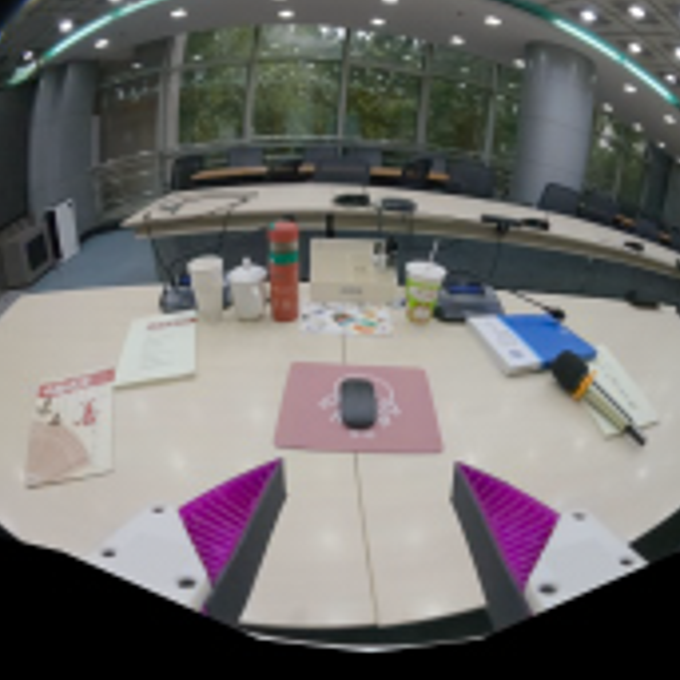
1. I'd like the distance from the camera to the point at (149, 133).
12.7 feet
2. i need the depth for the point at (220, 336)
2.4 feet
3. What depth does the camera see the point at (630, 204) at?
18.5 feet
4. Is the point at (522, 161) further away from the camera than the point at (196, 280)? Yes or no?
yes
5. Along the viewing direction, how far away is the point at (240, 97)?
13.3 feet
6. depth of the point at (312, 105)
14.2 feet
